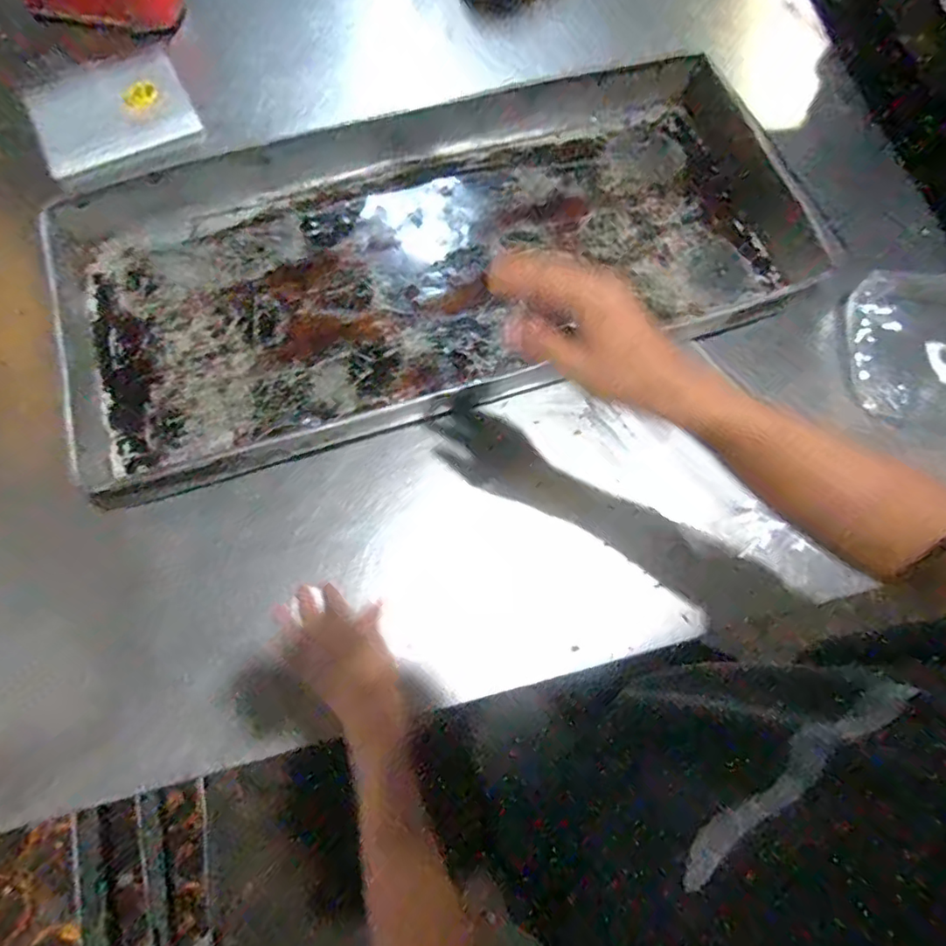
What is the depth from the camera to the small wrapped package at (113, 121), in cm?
74.4
